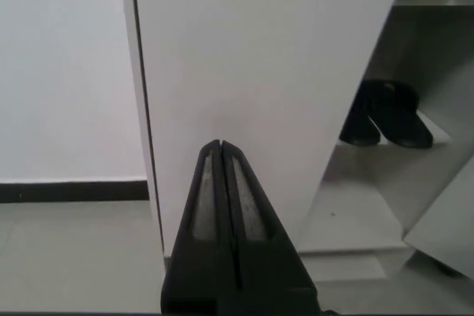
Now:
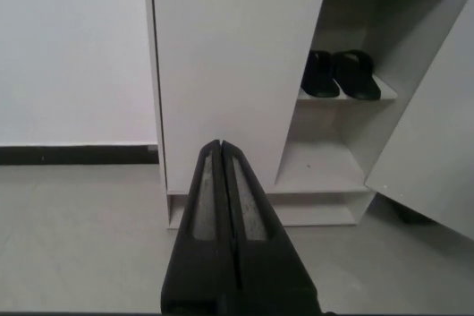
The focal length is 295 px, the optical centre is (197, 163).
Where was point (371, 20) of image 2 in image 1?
[412, 40]
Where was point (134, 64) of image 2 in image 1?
[124, 93]
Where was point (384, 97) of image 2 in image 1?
[435, 142]
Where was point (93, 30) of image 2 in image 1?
[72, 55]
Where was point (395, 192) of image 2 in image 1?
[445, 255]
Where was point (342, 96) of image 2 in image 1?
[382, 141]
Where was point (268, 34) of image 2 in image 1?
[300, 77]
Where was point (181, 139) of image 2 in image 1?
[180, 202]
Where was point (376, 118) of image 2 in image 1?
[419, 162]
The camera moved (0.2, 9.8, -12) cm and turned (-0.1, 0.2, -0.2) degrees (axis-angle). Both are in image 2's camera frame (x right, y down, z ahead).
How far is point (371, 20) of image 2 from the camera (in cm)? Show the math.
Same point in image 1: (412, 40)
Lens distortion: small
With the camera's turn undone = (412, 40) rotated by (0.1, -0.2, 0.2) degrees = (411, 40)
Parallax in x = 411 − 371 = 40 px
Pixels from centre = 411 − 197 = 214 px
Depth = (focal length × move right − pixels from centre × move ahead) / parallax = (295 × 0.2 − 214 × (-12)) / 40 = (59 − (-2568)) / 40 = 2627 / 40 = 65.7 cm
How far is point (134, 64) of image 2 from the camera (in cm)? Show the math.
Same point in image 1: (124, 93)
Lens distortion: small
With the camera's turn undone = (124, 93) rotated by (0.1, -0.2, 0.2) degrees = (123, 92)
Parallax in y = 92 − 64 = 28 px
Pixels from centre = 92 − 163 = -71 px
Depth = (focal length × move down − pixels from centre × move ahead) / parallax = (295 × 9.8 − (-71) × (-12)) / 28 = (2891 − 852) / 28 = 2039 / 28 = 72.8 cm
